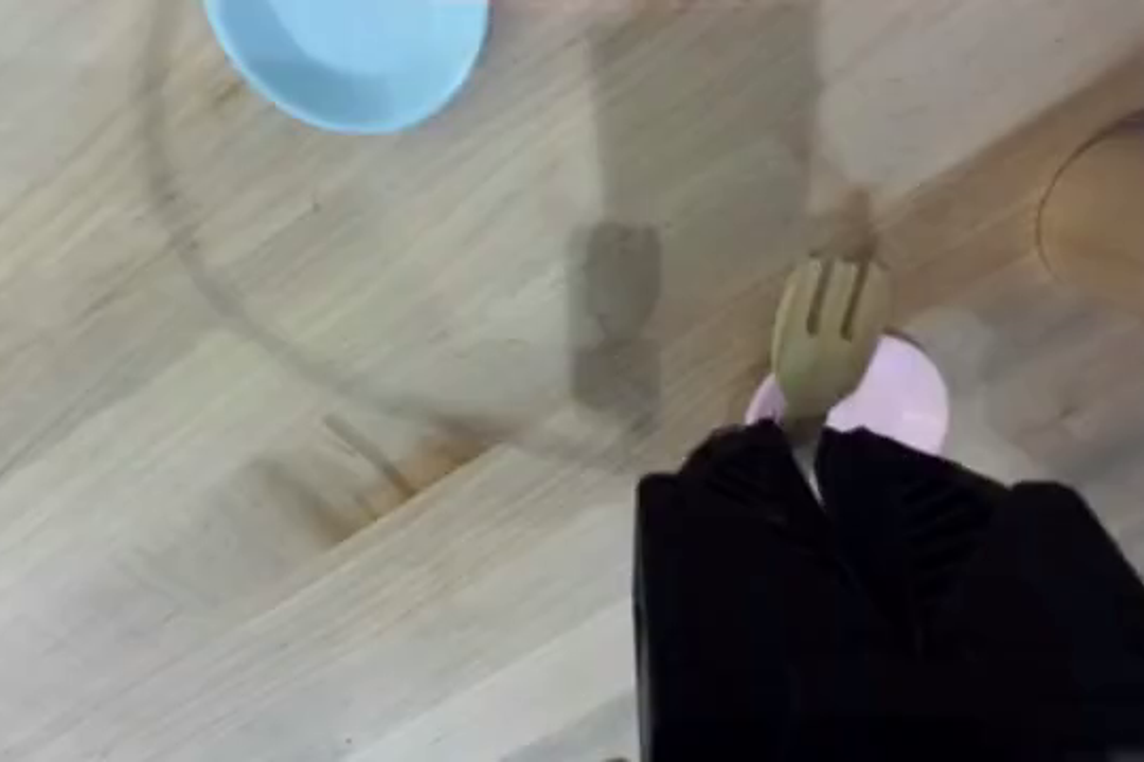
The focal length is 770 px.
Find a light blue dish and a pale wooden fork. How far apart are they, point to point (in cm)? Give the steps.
Light blue dish: at (348, 43), depth ≈ 23.0 cm
Pale wooden fork: at (825, 337), depth ≈ 18.8 cm
Gap across the image ≈ 15.9 cm
Depth gap = 23.0 - 18.8 = 4.2 cm
Straight-line distance = √(gap across the image² + depth gap²) = √(15.9² + 4.2²) = 16.4 cm
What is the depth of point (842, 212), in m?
0.269
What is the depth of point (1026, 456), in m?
0.319
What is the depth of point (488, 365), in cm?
28.0
